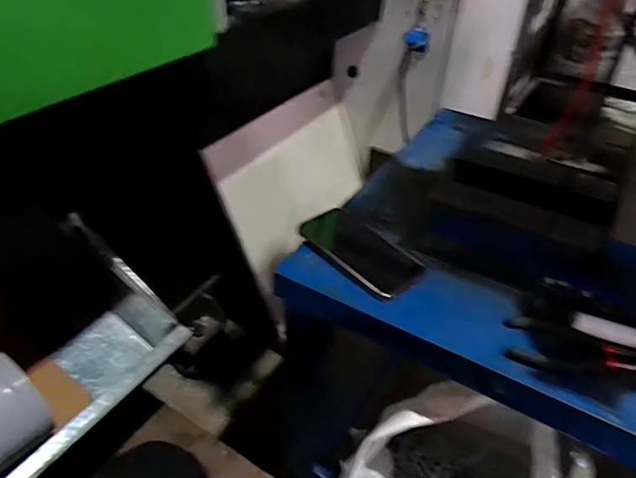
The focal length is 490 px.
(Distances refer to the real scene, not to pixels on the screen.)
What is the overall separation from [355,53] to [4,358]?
3.767 ft

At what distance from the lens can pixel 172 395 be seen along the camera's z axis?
3.879 ft

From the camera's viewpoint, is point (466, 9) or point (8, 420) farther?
point (466, 9)

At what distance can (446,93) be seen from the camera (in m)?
1.320

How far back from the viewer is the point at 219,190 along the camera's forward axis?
3.679ft

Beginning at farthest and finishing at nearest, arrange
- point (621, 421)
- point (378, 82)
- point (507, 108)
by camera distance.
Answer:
point (507, 108)
point (378, 82)
point (621, 421)

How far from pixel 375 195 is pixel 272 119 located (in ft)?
1.905

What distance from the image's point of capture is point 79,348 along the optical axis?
92.6 centimetres

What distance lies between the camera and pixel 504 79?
183.0 centimetres

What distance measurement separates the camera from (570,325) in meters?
0.527

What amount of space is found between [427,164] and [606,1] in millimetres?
1863

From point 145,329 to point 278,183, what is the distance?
0.468m

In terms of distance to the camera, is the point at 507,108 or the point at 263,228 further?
the point at 507,108

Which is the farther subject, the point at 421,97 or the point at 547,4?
the point at 547,4

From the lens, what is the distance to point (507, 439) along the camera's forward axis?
0.874 meters

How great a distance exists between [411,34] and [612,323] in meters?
0.920

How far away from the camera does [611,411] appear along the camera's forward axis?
464mm

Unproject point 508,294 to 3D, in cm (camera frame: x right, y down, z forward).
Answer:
(22.3, 6.5, 57.3)

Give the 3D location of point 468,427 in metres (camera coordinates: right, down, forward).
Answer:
(0.268, 0.336, 0.875)

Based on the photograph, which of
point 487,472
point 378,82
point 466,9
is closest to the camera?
point 487,472

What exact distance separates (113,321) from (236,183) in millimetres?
395

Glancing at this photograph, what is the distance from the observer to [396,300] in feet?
1.791

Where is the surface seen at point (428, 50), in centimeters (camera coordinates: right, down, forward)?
(28.1, -47.8, 124.4)
